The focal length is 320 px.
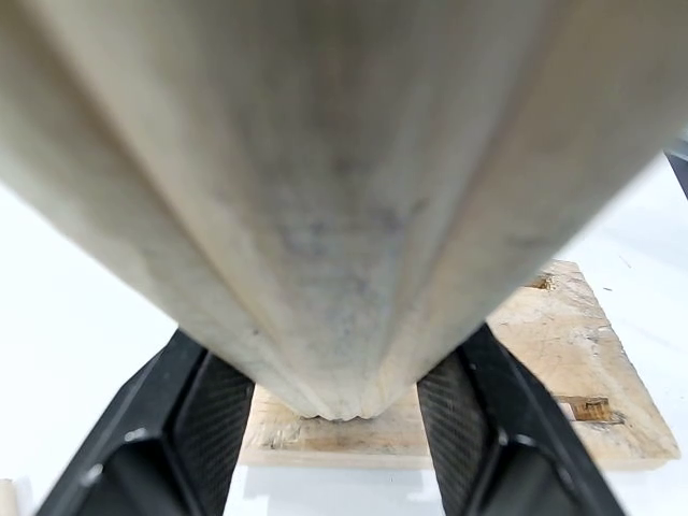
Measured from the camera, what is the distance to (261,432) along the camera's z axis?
0.343 feet

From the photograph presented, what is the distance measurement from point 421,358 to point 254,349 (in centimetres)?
3.3

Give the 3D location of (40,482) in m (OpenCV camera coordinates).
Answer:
(-0.120, 0.082, 0.126)

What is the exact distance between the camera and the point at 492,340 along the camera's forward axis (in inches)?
2.58

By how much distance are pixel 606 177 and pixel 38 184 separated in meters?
0.06

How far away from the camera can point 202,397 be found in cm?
6.1

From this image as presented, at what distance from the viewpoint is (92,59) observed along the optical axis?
27 mm

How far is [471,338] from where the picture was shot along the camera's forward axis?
0.07m

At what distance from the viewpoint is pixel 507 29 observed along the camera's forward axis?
27 millimetres

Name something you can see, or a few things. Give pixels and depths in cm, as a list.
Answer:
- leg [323,215]: 3.7 cm

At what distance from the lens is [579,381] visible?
0.13 meters

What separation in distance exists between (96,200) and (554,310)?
0.550 feet

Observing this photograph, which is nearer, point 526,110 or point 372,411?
point 526,110

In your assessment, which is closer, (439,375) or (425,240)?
(425,240)

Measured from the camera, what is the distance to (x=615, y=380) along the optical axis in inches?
5.16

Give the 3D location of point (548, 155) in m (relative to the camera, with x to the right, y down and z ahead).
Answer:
(0.021, -0.012, 0.034)

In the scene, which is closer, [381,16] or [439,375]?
[381,16]
